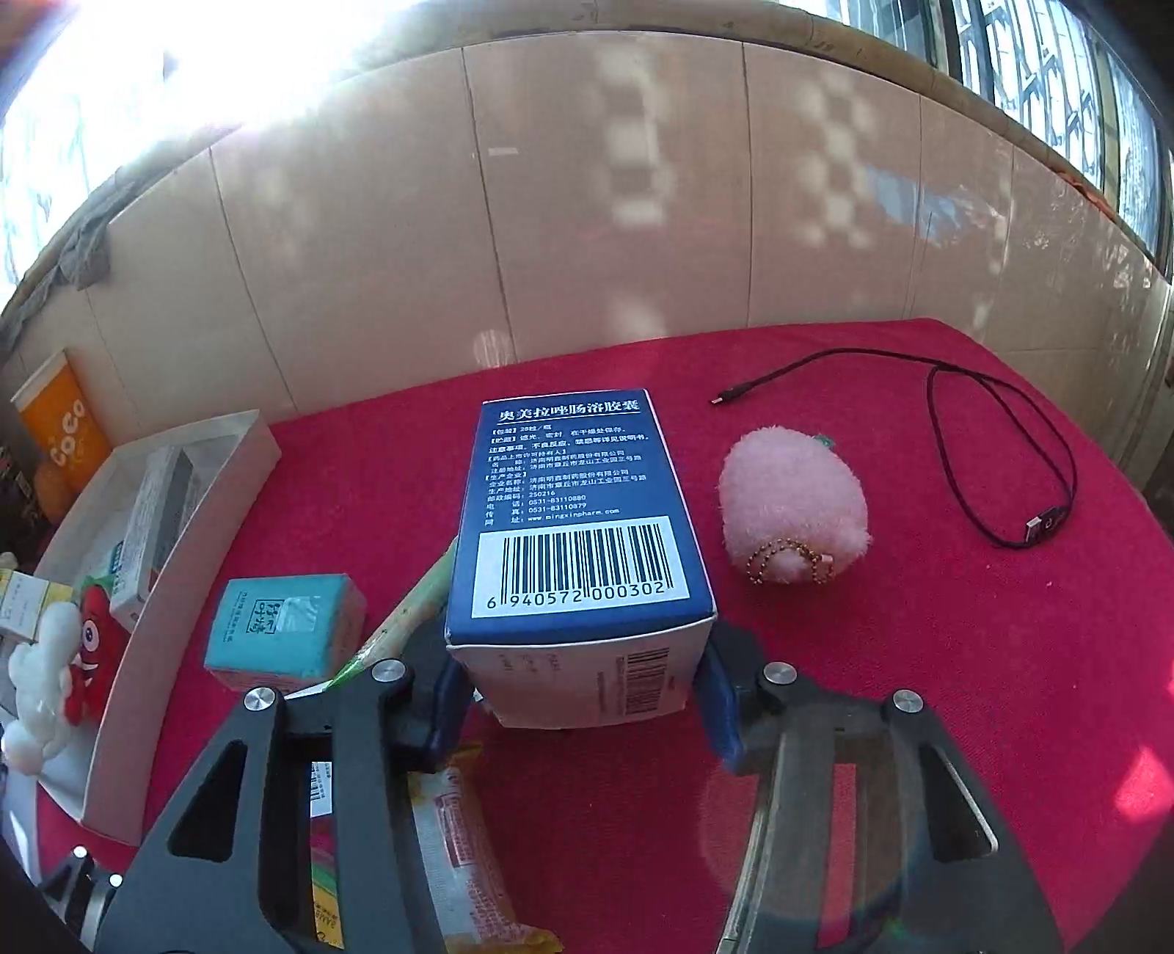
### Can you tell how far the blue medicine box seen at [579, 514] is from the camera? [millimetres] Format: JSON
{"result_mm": 100}

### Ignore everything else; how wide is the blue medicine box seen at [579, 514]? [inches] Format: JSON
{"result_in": 2.0}

